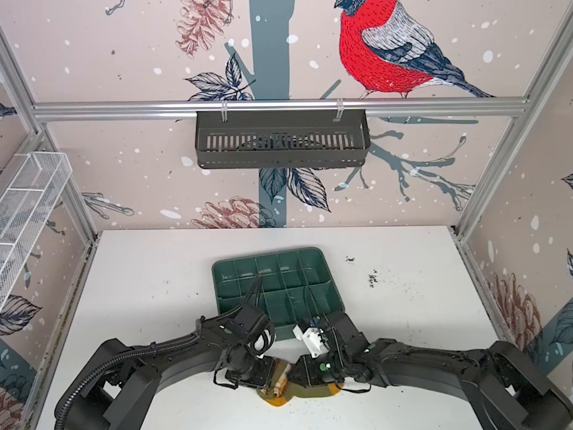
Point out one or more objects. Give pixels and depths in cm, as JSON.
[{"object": "green compartment tray", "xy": [295, 285], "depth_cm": 110.4}, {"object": "black hanging wire basket", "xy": [223, 139], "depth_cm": 95.2}, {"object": "horizontal aluminium frame bar", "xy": [457, 107], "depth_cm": 93.2}]
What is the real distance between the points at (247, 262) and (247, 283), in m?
0.08
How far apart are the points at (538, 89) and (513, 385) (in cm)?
74.0
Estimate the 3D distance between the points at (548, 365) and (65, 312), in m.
1.24
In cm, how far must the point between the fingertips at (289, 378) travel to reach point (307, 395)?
5.6
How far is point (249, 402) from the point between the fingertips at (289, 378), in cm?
10.6
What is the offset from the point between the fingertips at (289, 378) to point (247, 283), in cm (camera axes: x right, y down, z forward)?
-10.1, -20.5, 21.7
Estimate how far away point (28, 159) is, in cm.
89.9
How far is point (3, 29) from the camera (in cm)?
81.6
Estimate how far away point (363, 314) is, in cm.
104.5
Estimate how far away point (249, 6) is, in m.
0.81
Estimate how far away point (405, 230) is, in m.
1.25
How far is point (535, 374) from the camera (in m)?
0.49
